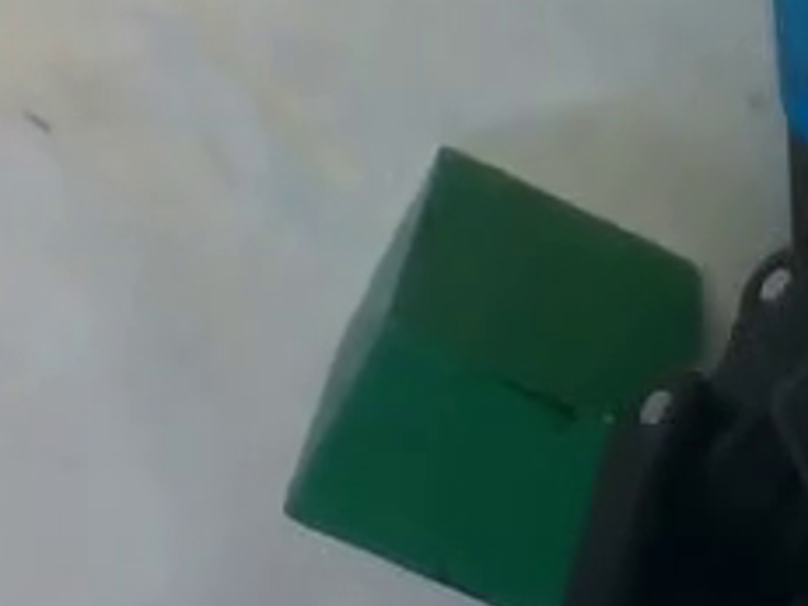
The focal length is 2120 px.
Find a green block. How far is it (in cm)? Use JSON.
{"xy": [487, 387], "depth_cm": 32.9}
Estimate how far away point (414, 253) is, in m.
0.339
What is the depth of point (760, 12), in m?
0.343
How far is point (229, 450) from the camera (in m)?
0.410
